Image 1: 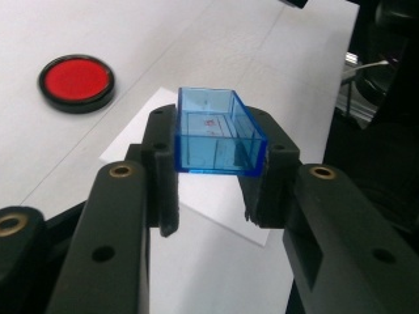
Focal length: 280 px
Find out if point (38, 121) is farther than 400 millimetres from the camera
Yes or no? no
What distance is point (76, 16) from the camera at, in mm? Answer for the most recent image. 323 millimetres
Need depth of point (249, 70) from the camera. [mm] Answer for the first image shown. 332 millimetres
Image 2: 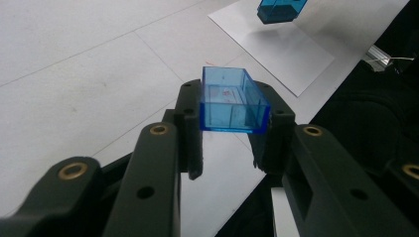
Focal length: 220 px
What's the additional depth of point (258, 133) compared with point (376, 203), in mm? 42 millimetres
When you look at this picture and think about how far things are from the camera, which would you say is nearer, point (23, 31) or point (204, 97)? point (204, 97)
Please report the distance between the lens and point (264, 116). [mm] 90 millimetres
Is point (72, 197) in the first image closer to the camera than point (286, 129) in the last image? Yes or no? no
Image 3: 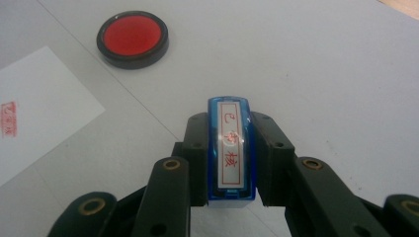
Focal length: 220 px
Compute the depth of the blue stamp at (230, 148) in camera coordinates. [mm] 87 millimetres
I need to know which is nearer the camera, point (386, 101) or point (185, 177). point (185, 177)
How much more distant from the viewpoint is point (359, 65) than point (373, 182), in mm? 52 millimetres
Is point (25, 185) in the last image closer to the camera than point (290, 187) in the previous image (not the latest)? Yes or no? no
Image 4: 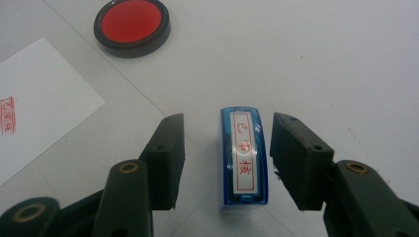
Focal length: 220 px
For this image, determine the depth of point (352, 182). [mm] 61 millimetres
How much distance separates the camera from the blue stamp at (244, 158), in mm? 93 millimetres
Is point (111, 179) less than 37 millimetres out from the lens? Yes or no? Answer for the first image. no
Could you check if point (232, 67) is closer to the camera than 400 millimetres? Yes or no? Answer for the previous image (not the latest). yes
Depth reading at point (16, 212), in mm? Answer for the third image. 147 millimetres
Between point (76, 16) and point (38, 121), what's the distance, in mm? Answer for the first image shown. 163 millimetres
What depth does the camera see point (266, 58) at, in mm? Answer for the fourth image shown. 186 millimetres
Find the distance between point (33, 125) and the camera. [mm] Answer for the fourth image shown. 167 millimetres
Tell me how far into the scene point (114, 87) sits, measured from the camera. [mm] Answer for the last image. 179 millimetres
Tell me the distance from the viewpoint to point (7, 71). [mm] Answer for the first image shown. 256 millimetres
